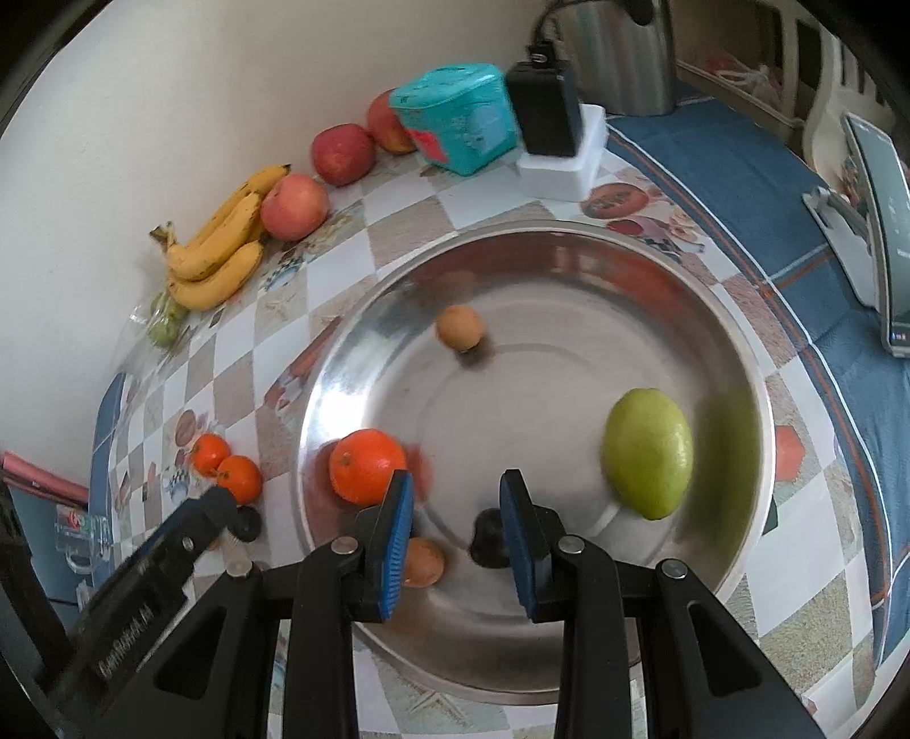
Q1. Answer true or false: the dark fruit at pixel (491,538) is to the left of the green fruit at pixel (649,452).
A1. True.

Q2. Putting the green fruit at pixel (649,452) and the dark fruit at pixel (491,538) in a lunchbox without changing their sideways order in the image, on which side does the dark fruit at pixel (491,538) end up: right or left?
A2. Left.

